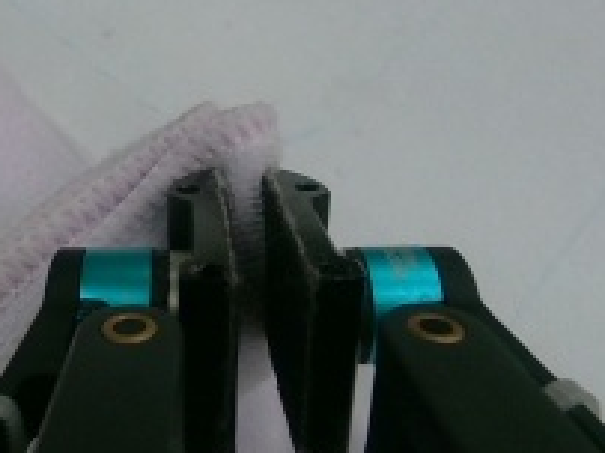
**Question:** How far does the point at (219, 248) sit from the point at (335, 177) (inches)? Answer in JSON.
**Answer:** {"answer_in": 4.1}

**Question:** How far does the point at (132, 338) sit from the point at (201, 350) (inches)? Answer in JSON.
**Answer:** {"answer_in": 0.6}

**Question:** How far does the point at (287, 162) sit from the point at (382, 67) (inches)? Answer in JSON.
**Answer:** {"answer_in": 1.9}

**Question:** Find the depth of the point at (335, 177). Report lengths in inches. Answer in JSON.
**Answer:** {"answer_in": 7.4}

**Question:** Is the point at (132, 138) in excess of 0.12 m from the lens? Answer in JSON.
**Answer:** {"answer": true}

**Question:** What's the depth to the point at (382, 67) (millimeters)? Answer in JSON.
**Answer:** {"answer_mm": 211}

